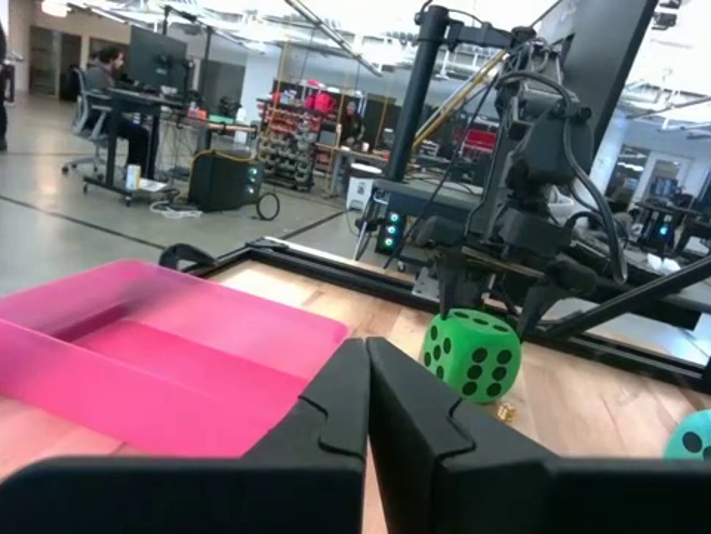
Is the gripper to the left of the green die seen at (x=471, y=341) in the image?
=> yes
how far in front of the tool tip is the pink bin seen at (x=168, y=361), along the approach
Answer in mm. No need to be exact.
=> about 307 millimetres
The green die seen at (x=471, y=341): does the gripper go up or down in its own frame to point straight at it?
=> down
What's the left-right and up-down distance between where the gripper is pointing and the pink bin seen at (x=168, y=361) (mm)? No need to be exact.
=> left 160 millimetres, down 183 millimetres
